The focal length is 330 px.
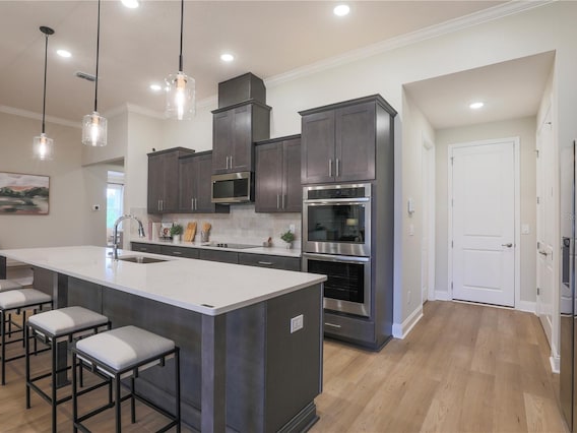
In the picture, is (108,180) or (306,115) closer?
(306,115)

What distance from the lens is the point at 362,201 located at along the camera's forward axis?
3.13m

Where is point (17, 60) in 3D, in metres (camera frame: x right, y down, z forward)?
(-3.35, -1.93, 3.92)

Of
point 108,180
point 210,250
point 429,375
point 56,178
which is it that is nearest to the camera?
point 429,375

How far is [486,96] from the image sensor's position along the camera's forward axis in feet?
12.3

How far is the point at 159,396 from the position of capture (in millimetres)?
2086

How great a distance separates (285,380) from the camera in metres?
1.78

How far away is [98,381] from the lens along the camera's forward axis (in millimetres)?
2415

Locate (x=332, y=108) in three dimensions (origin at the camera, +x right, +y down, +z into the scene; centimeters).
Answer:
(44, -110, 336)

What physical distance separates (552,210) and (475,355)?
4.94 ft

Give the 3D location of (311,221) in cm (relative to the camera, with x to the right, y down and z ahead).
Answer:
(24, 5, 346)

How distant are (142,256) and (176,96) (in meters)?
1.47

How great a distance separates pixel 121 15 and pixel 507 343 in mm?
4981

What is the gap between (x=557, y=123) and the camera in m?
2.68

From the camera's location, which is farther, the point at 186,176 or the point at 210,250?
the point at 186,176

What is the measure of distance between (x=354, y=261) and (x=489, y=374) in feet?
4.55

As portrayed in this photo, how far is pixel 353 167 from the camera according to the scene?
3220 millimetres

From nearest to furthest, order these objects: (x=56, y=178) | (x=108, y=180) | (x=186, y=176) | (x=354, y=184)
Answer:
(x=354, y=184) < (x=186, y=176) < (x=56, y=178) < (x=108, y=180)

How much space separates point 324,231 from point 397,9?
84.0 inches

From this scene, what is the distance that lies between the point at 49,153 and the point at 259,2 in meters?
2.67

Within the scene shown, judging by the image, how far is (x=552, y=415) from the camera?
2189 mm

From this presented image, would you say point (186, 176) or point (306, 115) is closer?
point (306, 115)

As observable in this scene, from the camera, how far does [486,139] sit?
480cm
